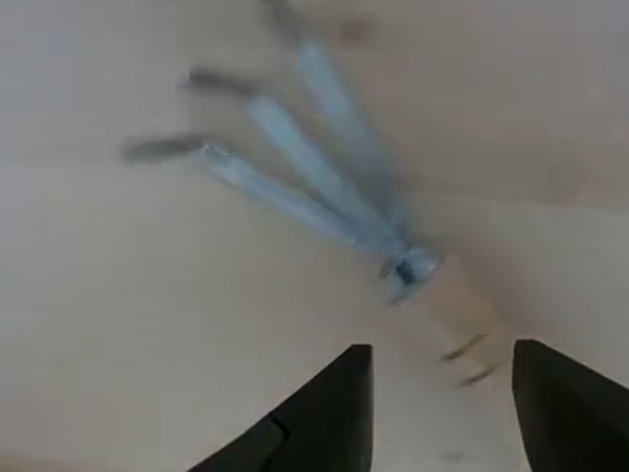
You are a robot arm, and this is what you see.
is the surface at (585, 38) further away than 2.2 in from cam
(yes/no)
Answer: Yes.
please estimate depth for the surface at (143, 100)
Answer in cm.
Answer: 13.1 cm.
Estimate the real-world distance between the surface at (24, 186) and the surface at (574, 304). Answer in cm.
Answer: 13.3 cm.
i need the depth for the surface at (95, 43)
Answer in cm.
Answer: 12.9 cm.
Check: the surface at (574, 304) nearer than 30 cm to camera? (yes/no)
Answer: Yes.
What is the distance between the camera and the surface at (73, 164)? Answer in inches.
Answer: 5.4 in.
